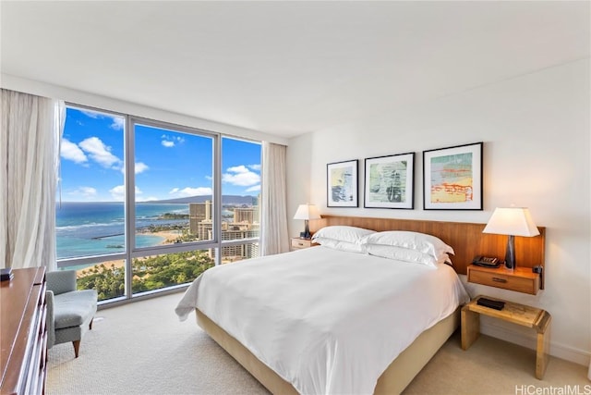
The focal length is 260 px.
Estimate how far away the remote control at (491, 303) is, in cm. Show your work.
Edge pixels: (476, 300), (504, 306)
True size across the view ≈ 26.1 cm
Size in pixels = sqrt((504 - 476)^2 + (306 - 300)^2) = 29 px
Distance from the camera = focal length * true size / size in pixels = 260 * 26.1 / 29 = 234.0 cm
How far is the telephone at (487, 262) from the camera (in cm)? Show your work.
Edge pixels: (472, 260), (500, 263)
True size across the view ≈ 27.7 cm
Size in pixels = sqrt((500 - 472)^2 + (263 - 260)^2) = 28 px
Distance from the camera = focal length * true size / size in pixels = 260 * 27.7 / 28 = 257.2 cm
